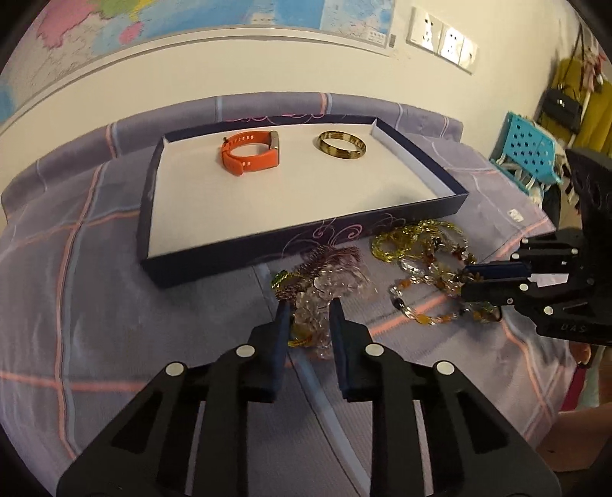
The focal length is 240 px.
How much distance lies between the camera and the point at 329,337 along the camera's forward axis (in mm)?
123

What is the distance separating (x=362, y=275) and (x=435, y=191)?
170 mm

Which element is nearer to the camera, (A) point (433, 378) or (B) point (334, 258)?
(A) point (433, 378)

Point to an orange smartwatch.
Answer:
[251,152]

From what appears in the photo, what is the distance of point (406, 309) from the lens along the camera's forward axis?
0.480 ft

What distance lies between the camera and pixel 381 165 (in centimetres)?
26.5

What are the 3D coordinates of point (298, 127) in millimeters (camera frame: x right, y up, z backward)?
(-12, 152, -273)

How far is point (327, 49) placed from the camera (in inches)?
10.80

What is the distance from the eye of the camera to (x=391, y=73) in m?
0.336

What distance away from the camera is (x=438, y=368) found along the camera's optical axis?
0.064m

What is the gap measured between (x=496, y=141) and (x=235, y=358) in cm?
101.2

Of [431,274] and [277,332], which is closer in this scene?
[277,332]

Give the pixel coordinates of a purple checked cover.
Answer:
(77, 306)

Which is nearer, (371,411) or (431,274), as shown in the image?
(371,411)

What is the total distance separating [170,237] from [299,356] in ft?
0.411

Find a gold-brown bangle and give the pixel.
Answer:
(342, 145)

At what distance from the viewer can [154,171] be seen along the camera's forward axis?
0.171 metres

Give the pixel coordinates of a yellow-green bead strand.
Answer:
(413, 238)

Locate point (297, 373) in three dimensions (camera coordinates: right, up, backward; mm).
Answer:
(-6, -68, -114)

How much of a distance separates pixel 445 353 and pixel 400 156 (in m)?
0.254

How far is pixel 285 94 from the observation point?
1.001 feet

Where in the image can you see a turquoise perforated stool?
(526, 147)

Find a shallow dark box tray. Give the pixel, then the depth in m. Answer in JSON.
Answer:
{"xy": [244, 249], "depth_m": 0.136}
